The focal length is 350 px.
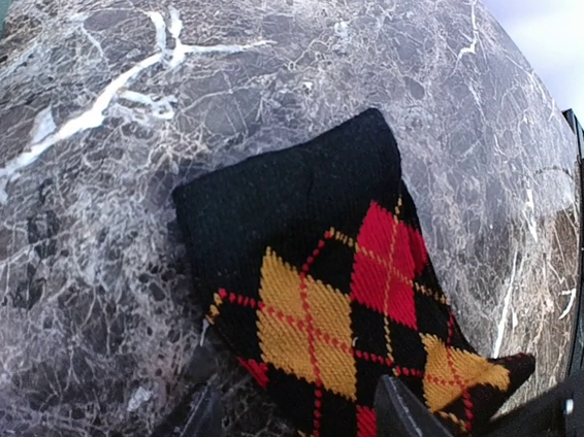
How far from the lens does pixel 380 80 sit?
17.7cm

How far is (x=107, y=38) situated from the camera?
4.36 inches

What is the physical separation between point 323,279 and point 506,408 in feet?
0.499

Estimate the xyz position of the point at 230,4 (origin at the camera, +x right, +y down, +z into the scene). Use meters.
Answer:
(-0.029, -0.100, 0.143)

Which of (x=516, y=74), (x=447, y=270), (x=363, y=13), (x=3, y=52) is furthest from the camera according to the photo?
(x=516, y=74)

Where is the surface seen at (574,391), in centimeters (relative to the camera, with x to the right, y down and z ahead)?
(11.3, 7.0, 9.9)

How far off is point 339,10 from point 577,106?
0.485 m

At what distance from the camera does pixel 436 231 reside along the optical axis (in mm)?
165

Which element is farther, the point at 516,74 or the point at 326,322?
the point at 516,74

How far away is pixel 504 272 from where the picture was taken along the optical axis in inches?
7.41

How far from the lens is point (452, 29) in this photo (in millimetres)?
252

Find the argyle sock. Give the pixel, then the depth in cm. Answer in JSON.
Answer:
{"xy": [338, 292], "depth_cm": 12.4}

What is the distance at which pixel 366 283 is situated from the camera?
130 mm

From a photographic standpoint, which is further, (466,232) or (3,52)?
(466,232)

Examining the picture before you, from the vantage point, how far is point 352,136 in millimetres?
146

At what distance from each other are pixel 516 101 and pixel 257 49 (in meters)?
0.269

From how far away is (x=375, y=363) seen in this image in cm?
12.2

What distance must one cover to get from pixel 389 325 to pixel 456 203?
87 mm
